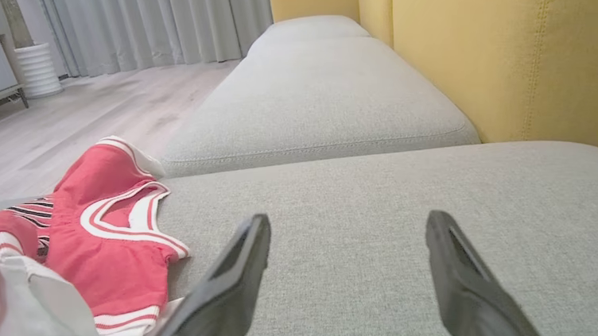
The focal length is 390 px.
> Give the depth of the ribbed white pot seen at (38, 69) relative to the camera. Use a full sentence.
The ribbed white pot seen at (38, 69) is at a depth of 309.4 centimeters.
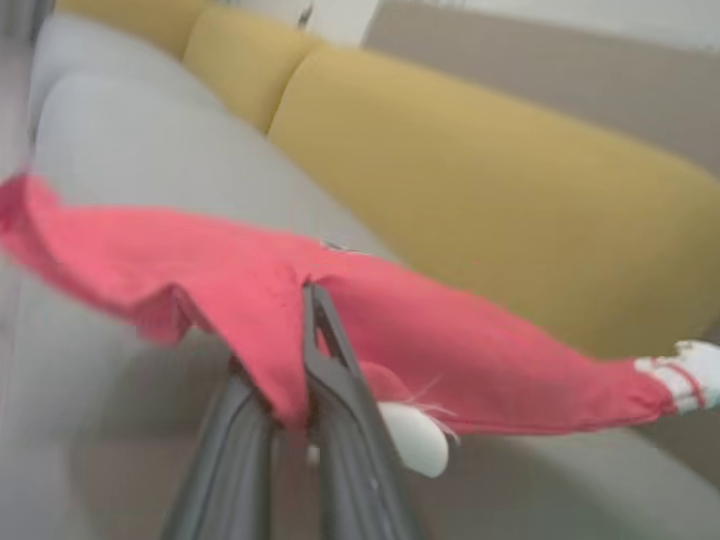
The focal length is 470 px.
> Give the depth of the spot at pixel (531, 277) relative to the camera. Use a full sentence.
The spot at pixel (531, 277) is at a depth of 72.9 centimeters.
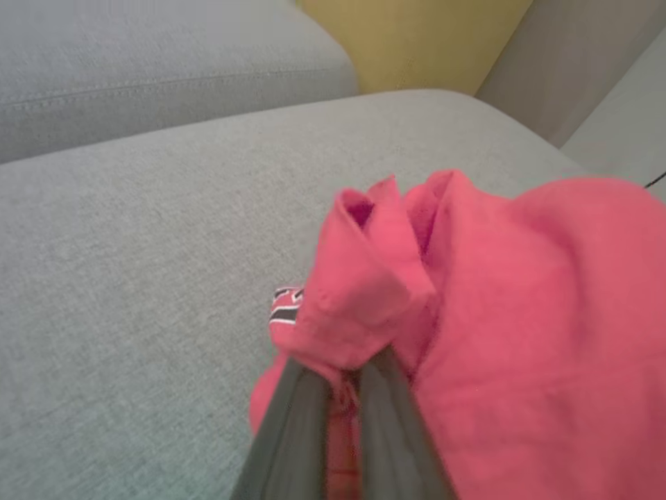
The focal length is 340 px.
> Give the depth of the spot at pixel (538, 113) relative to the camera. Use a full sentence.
The spot at pixel (538, 113) is at a depth of 68.2 centimeters.
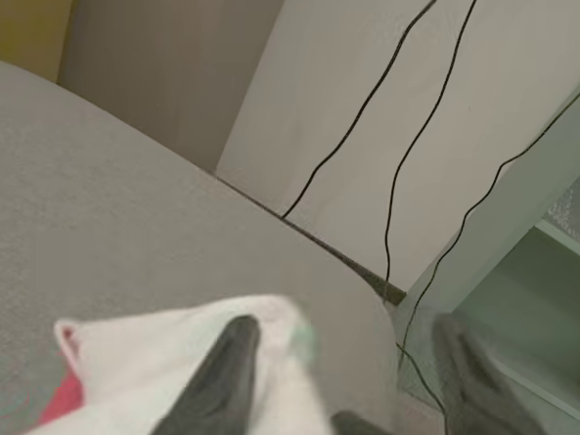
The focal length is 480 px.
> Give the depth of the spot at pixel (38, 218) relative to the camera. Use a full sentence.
The spot at pixel (38, 218) is at a depth of 36.2 centimeters.
